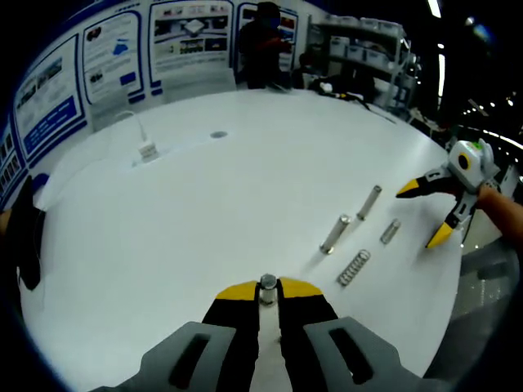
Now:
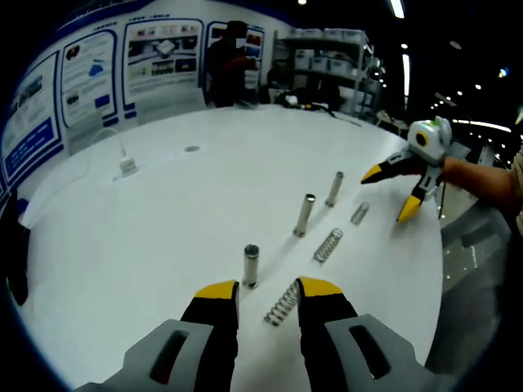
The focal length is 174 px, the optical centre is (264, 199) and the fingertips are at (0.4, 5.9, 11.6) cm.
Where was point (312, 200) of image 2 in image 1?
[347, 221]
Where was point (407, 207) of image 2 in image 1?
[438, 235]
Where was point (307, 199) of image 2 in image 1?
[341, 220]
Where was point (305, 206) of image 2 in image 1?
[337, 226]
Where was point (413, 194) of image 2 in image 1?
[447, 221]
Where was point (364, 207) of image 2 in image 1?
[395, 225]
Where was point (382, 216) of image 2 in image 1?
[411, 236]
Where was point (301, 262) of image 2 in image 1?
[323, 283]
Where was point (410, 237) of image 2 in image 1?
[434, 264]
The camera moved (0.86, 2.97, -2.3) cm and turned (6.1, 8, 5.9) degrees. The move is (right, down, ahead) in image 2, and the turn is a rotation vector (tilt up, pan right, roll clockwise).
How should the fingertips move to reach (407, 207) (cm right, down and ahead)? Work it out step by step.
In image 1: (438, 235)
Lens distortion: too large to triangulate
Estimated depth ≈ 19.0 cm
Right of the camera ≈ 20.9 cm
Down from the camera ≈ 1.2 cm
Offset = (right, down, depth) - fingertips = (20.9, 1.2, 19.0) - (0.4, 5.9, 11.6) = (20.5, -4.7, 7.4) cm
Between the fingers? no
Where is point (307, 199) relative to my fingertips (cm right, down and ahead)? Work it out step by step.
In image 1: (341, 220)
Lens distortion: small
Corrected for the turn = (341, 220) rotated by (-6.1, -8, -5.9) degrees = (317, 231)
Parallax in y = 231 - 199 = 32 px
Pixels from centre = 231 - 199 = 32 px
Depth = (focal length * move down - pixels from centre * move ahead) / parallax = (174 * 2.97 - 32 * (-2.3)) / 32 = (516.78 - (-73.6)) / 32 = 590.38 / 32 = 18.4 cm
Right of the camera = (x - centre x) * depth / focal length = (307 - 264) * 18.4 / 174 = 4.5 cm
Down from the camera = (y - centre y) * depth / focal length = (199 - 199) * 18.4 / 174 = 0.0 cm
Offset = (right, down, depth) - fingertips = (4.5, 0.0, 18.4) - (0.4, 5.9, 11.6) = (4.1, -5.9, 6.8) cm
Between the fingers? no
